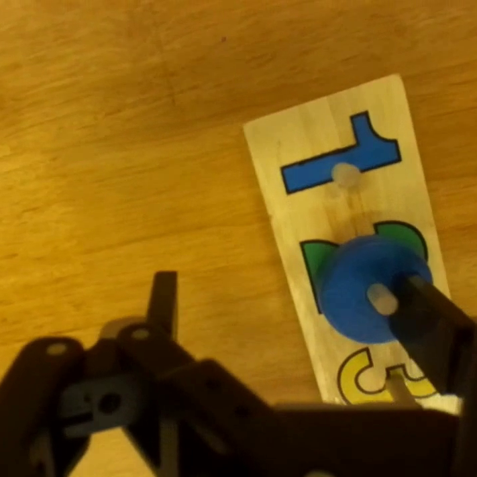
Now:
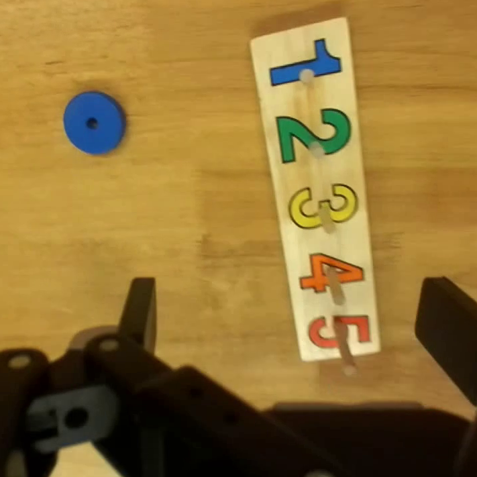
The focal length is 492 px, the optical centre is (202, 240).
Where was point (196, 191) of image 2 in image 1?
hidden
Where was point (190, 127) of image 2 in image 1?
hidden
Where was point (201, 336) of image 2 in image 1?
out of view
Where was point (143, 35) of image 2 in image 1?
[63, 217]
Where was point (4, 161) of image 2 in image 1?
out of view
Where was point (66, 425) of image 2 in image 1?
on the gripper
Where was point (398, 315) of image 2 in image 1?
out of view
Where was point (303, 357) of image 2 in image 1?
out of view
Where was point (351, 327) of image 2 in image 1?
out of view
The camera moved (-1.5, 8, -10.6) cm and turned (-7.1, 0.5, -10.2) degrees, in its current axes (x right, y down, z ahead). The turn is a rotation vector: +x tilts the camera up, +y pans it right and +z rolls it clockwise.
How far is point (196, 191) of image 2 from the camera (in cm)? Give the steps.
Match in image 1: hidden, so can't triangulate
Estimated depth ≈ 32.1 cm
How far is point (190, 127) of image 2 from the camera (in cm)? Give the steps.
Match in image 1: hidden, so can't triangulate
Estimated depth ≈ 30.7 cm
